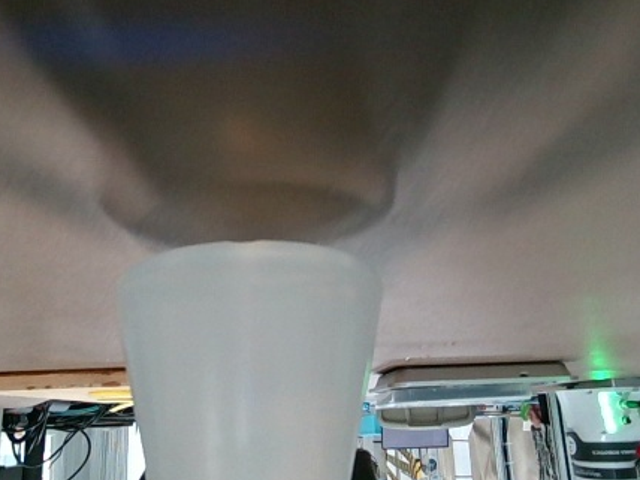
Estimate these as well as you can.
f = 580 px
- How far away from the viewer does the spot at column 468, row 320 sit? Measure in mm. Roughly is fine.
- Approximately 328 mm.
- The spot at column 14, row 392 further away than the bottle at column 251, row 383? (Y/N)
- Y.
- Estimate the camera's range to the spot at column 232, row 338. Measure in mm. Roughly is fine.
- Approximately 119 mm.
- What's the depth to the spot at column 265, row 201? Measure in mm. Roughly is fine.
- Approximately 135 mm.
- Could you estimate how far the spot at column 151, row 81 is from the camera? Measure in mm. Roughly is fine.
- Approximately 86 mm.
